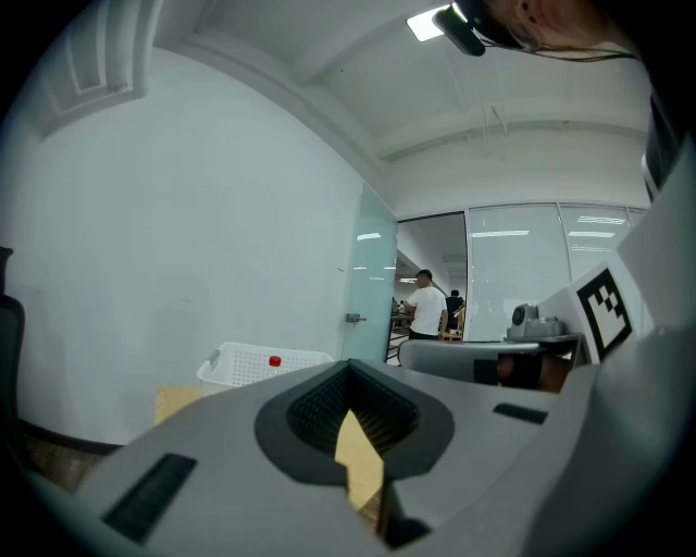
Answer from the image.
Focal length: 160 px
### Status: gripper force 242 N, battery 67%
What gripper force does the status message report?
The status message reports a gripper force of 242 N.

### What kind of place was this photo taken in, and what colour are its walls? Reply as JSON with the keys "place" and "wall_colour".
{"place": "indoor office or workroom", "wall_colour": "white"}

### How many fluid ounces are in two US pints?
Two US pints are 32 US fluid ounces.

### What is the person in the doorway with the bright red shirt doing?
The shirt is white; they're standing.

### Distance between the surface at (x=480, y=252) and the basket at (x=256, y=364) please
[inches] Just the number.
86.1

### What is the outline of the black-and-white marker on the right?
Square, seen at an angle

